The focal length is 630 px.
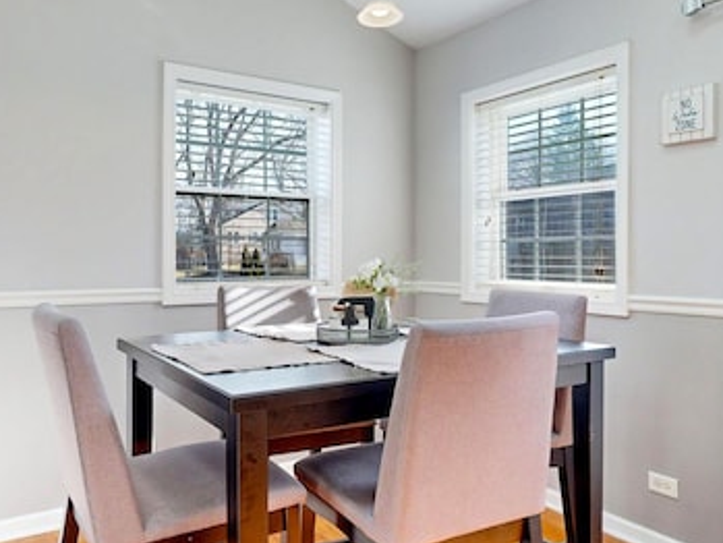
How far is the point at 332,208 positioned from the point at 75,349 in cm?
228

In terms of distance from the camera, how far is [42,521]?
8.79ft

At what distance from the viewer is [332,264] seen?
3516 mm

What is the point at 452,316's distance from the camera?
3.58m

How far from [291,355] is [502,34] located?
88.3 inches

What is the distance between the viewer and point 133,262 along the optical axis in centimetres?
287

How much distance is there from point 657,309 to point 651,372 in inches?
10.2

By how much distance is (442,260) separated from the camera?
3634 millimetres

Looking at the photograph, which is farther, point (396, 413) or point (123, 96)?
point (123, 96)

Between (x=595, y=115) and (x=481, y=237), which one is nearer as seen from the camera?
(x=595, y=115)

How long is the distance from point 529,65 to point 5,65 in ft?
7.80

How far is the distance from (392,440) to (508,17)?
255cm

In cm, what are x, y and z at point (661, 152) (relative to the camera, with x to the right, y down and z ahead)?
(121, -48, 256)

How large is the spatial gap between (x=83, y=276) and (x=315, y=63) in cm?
166

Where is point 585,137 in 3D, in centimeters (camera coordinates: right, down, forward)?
(103, -62, 292)

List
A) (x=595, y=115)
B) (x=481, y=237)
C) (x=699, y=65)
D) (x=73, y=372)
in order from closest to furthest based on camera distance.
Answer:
(x=73, y=372)
(x=699, y=65)
(x=595, y=115)
(x=481, y=237)

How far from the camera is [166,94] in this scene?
2907mm

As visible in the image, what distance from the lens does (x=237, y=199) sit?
128 inches

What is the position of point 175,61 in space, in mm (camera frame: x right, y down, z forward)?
(-891, -1003, 2937)

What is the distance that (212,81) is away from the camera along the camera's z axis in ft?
9.95

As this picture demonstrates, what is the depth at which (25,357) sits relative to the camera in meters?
2.64

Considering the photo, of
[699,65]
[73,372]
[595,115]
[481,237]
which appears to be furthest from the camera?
[481,237]

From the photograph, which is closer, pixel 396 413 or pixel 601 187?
pixel 396 413
